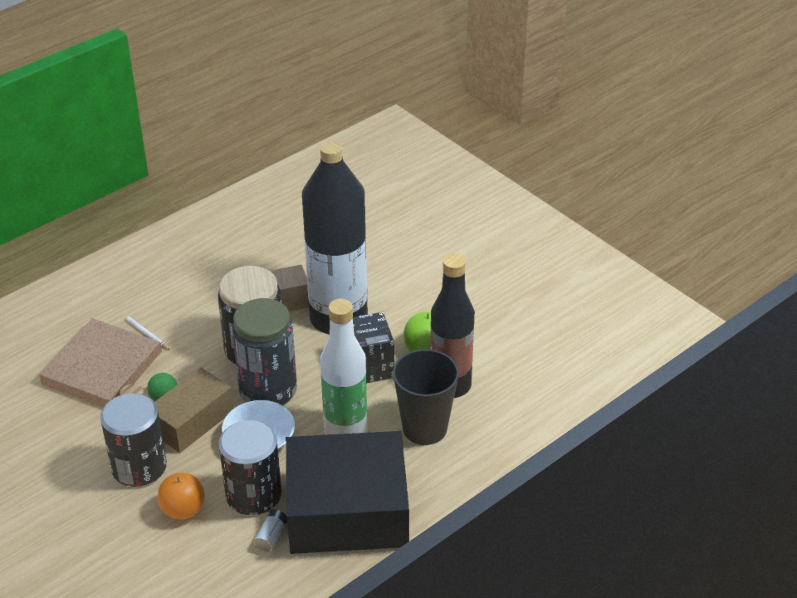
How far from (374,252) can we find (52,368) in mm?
536

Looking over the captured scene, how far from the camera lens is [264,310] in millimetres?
1908

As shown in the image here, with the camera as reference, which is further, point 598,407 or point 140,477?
point 598,407

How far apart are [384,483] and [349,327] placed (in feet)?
0.667

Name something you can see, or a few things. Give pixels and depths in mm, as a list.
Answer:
- pen [145, 331]: 2076 mm
- box [346, 492]: 1759 mm

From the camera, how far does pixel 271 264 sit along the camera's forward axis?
2.199 metres

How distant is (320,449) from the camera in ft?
5.945

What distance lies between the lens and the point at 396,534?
5.803 feet

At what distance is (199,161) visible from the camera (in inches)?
150.36

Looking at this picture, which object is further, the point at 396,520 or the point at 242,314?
the point at 242,314

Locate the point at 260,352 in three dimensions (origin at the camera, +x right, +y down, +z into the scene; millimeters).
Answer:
(-186, 72, 1888)

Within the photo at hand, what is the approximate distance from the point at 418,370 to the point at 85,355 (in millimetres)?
491

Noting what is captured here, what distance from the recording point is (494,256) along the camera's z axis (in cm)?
221.2

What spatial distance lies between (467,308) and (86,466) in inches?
21.92

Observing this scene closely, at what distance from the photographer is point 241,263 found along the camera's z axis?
220.1cm

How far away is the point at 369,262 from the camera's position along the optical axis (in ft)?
7.222

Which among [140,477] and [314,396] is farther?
[314,396]

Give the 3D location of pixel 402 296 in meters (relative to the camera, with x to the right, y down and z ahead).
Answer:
(0.006, -0.004, 2.143)
